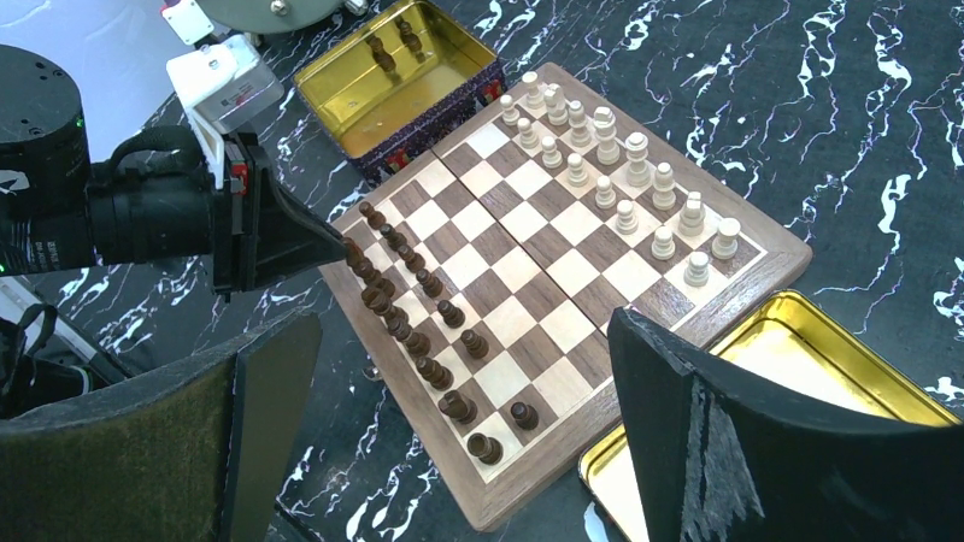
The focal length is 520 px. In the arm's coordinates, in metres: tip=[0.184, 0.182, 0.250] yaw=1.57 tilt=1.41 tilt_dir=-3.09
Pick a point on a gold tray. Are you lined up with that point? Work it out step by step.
Gold tray: at (786, 343)
Where the gripper would land if it went straight down: (576, 450)
Offset right in the image ~ 0.140 m
Offset up in the image ~ 0.059 m
Image right, in the arm's axes = (cos(yaw), sin(yaw)) = (cos(1.57), sin(1.57)) = (0.001, 1.000)
Image up, in the arm's axes = (-sin(yaw), cos(yaw)) = (-1.000, 0.001)
Move = offset right * image right + offset up * image up = 0.140 * (0.001, 1.000) + 0.059 * (-1.000, 0.001) = (-0.059, 0.140) m
New position = tip + move = (0.184, 0.182) + (-0.059, 0.140) = (0.125, 0.322) m
Distance to move = sqrt((-0.059)**2 + 0.140**2) = 0.152 m
Lined up (within 0.02 m)? 0.152 >= 0.02, so no
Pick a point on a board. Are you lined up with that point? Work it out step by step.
Board: at (527, 253)
Where the gripper would land if it went straight down: (576, 450)
Offset right in the image ~ -0.023 m
Offset up in the image ~ 0.146 m
Image right, in the arm's axes = (cos(yaw), sin(yaw)) = (cos(1.57), sin(1.57)) = (0.001, 1.000)
Image up, in the arm's axes = (-sin(yaw), cos(yaw)) = (-1.000, 0.001)
Move = offset right * image right + offset up * image up = -0.023 * (0.001, 1.000) + 0.146 * (-1.000, 0.001) = (-0.146, -0.023) m
New position = tip + move = (0.184, 0.182) + (-0.146, -0.023) = (0.038, 0.159) m
Distance to move = sqrt((-0.146)**2 + (-0.023)**2) = 0.148 m
Lined up (within 0.02 m)? 0.148 >= 0.02, so no
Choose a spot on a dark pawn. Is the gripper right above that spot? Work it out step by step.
Dark pawn: at (431, 370)
Where the gripper would land if it went straight down: (576, 450)
Offset right in the image ~ -0.086 m
Offset up in the image ~ 0.051 m
Image right, in the arm's axes = (cos(yaw), sin(yaw)) = (cos(1.57), sin(1.57)) = (0.001, 1.000)
Image up, in the arm's axes = (-sin(yaw), cos(yaw)) = (-1.000, 0.001)
Move = offset right * image right + offset up * image up = -0.086 * (0.001, 1.000) + 0.051 * (-1.000, 0.001) = (-0.051, -0.086) m
New position = tip + move = (0.184, 0.182) + (-0.051, -0.086) = (0.133, 0.096) m
Distance to move = sqrt((-0.051)**2 + (-0.086)**2) = 0.100 m
Lined up (within 0.02 m)? 0.100 >= 0.02, so no
